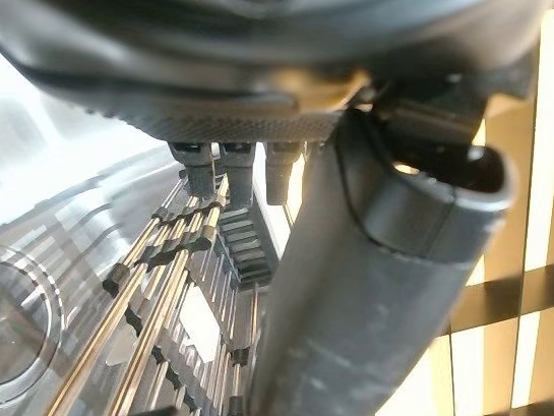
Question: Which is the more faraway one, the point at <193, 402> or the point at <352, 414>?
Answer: The point at <193, 402>

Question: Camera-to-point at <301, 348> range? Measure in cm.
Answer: Around 6.2 cm

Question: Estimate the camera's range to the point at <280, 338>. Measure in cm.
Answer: Around 6.6 cm

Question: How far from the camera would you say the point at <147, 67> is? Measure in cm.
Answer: Around 5.1 cm

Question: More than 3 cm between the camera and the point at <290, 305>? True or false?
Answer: True

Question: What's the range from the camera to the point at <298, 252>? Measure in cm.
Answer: Around 6.2 cm

